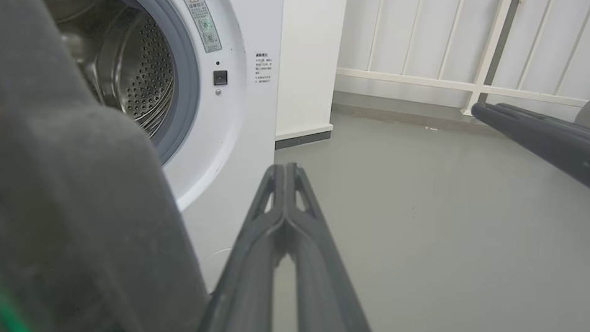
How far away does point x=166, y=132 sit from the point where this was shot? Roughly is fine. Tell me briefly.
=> In camera coordinates, point x=166, y=132 has a depth of 470 mm.
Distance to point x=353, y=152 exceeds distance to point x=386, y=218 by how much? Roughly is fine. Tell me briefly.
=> The distance from the camera to point x=353, y=152 exceeds that to point x=386, y=218 by 369 mm.
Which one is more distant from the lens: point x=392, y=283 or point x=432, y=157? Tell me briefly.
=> Comparing how far point x=392, y=283 and point x=432, y=157 are from the camera, the farther is point x=432, y=157.
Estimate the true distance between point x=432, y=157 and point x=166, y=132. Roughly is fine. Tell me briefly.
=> Taking depth into account, point x=432, y=157 and point x=166, y=132 are 1175 mm apart.
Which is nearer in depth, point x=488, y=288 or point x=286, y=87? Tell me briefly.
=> Of point x=488, y=288 and point x=286, y=87, the camera is closer to point x=488, y=288.
